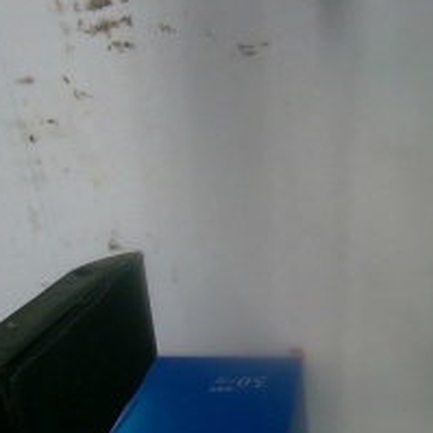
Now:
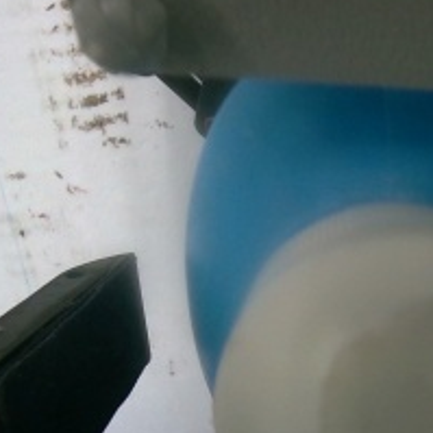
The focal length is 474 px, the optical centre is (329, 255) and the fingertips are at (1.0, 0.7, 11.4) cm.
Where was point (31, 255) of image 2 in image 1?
[41, 161]
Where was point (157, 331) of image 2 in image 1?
[160, 241]
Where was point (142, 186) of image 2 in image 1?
[145, 91]
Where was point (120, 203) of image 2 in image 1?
[125, 109]
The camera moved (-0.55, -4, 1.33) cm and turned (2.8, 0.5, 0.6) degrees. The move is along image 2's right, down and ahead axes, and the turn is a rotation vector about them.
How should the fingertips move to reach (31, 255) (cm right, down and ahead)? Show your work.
Same point in image 1: (41, 161)
Lens distortion: small
With the camera's turn undone = (41, 161) rotated by (-2.8, -0.5, -0.6) degrees = (37, 187)
Parallax in y = 187 − 255 = -68 px
Pixels from centre = 187 − 255 = -68 px
Depth = (focal length × move down − pixels from centre × move ahead) ÷ parallax = (474 × (-4) − (-68) × 1.33) ÷ (-68) = (-1896 − (-90.44)) ÷ (-68) = -1805.56 ÷ (-68) = 26.6 cm
Right of the camera ≈ -16.9 cm
Down from the camera ≈ 0.0 cm
From the fingertips = (right, down, depth) − fingertips = (-16.9, 0.0, 26.6) − (1.0, 0.7, 11.4) = (-17.9, -0.7, 15.2) cm
Is that point where the fingertips would close? no
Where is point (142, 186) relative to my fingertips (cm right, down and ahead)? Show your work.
Same point in image 1: (145, 91)
Lens distortion: small
With the camera's turn undone = (145, 91) rotated by (-2.8, -0.5, -0.6) degrees = (142, 118)
Parallax in y = 118 − 186 = -68 px
Pixels from centre = 118 − 255 = -137 px
Depth = (focal length × move down − pixels from centre × move ahead) ÷ parallax = (474 × (-4) − (-137) × 1.33) ÷ (-68) = (-1896 − (-182.21)) ÷ (-68) = -1713.79 ÷ (-68) = 25.2 cm
Right of the camera = (x − centre x) × depth ÷ focal length = (142 − 329) × 25.2 ÷ 474 = -9.9 cm
Down from the camera = (y − centre y) × depth ÷ focal length = (186 − 255) × 25.2 ÷ 474 = -3.7 cm
From the fingertips = (right, down, depth) − fingertips = (-9.9, -3.7, 25.2) − (1.0, 0.7, 11.4) = (-10.9, -4.4, 13.8) cm
Is that point where the fingertips would close? no
